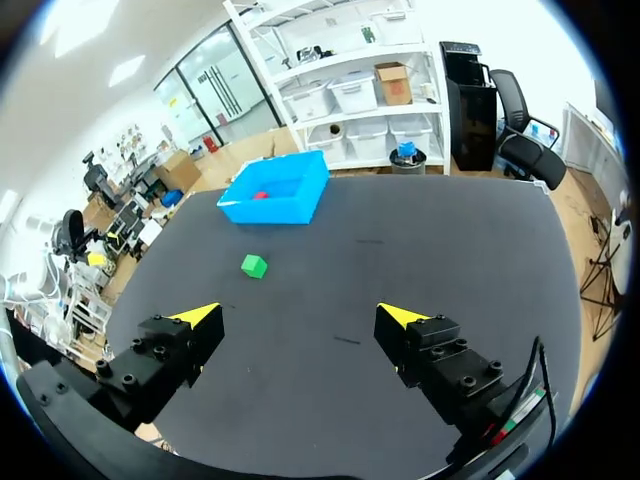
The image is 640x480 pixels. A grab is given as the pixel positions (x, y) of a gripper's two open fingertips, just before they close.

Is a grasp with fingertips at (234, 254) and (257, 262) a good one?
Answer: No

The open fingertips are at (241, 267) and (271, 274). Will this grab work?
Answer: Yes

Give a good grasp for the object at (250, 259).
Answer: [[249, 284], [265, 256]]

